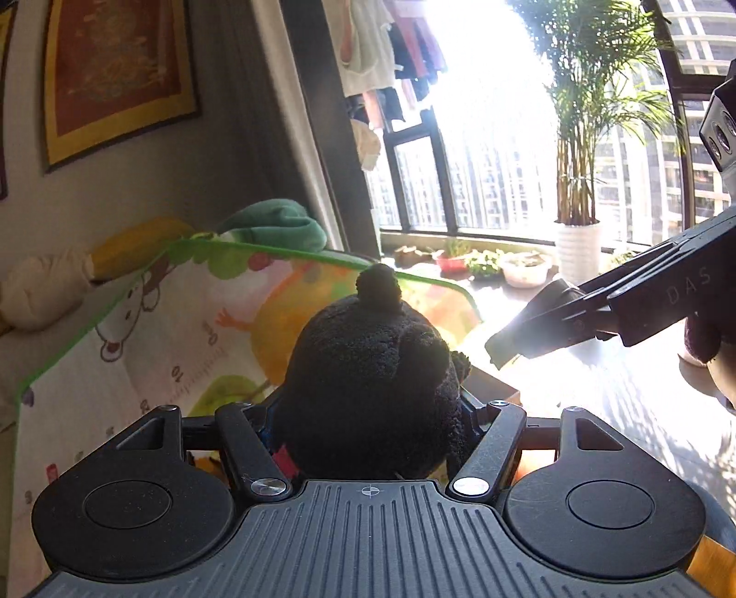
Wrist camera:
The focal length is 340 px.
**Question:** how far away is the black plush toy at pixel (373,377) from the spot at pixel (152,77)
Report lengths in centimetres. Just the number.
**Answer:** 151.3

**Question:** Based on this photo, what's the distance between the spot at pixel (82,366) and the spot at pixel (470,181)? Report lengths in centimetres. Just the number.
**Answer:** 283.5

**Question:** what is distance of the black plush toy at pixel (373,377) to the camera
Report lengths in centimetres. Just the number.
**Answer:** 10.7

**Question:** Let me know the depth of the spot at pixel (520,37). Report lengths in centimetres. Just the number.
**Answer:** 142.5

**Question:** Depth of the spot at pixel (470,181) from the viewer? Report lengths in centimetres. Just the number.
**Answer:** 267.1

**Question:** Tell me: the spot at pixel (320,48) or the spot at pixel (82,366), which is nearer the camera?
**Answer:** spot at pixel (82,366)

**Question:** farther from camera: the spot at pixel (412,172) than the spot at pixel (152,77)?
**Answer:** Yes

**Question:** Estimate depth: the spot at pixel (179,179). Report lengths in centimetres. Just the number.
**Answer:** 111.5

